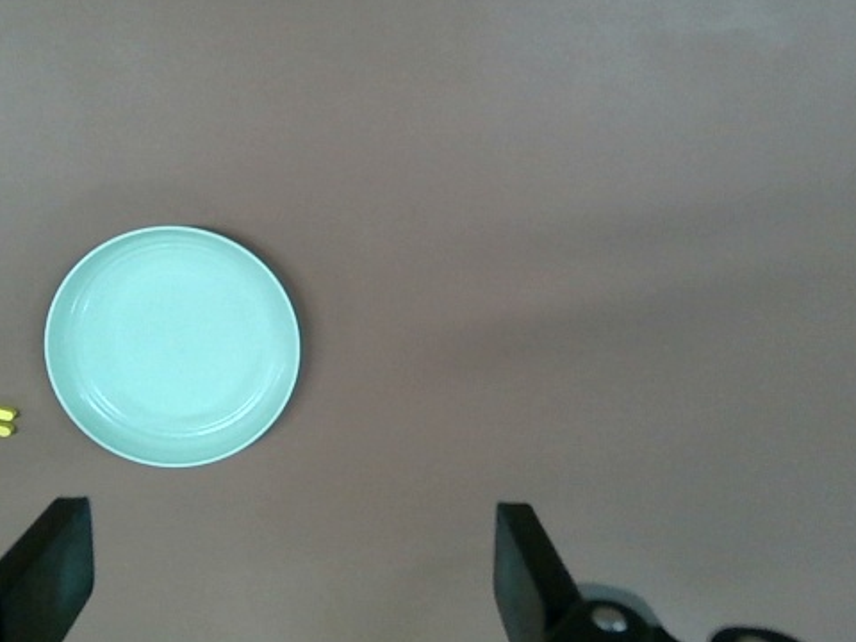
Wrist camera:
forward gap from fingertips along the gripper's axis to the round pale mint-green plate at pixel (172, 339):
39.8 cm.
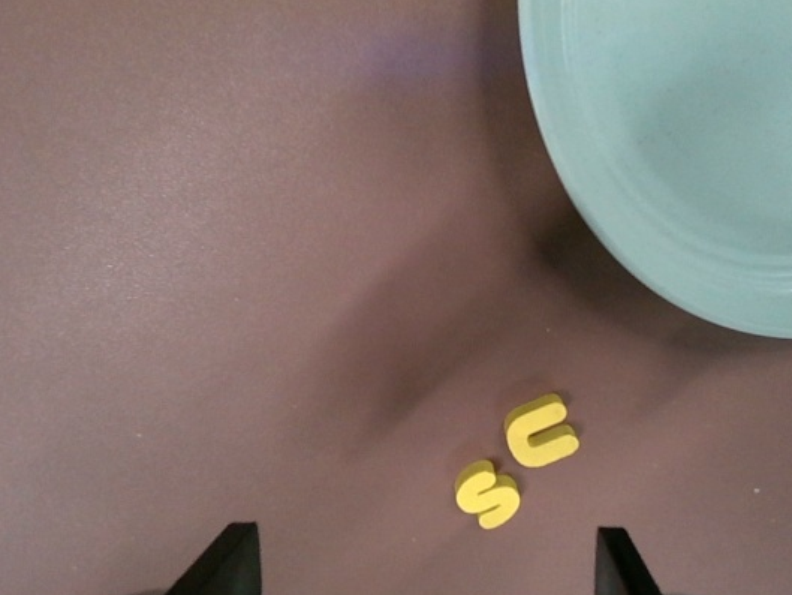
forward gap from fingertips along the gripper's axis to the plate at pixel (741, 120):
3.3 cm.
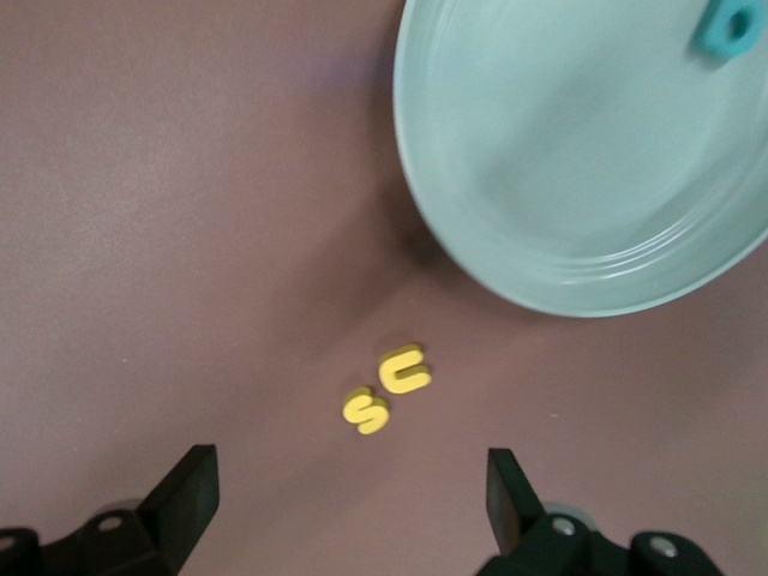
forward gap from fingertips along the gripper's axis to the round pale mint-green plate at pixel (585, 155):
6.4 cm.
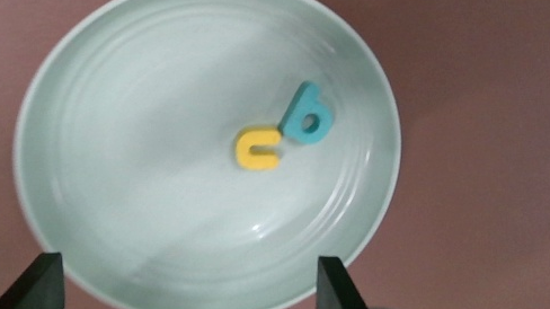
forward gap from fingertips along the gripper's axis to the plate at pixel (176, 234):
9.5 cm.
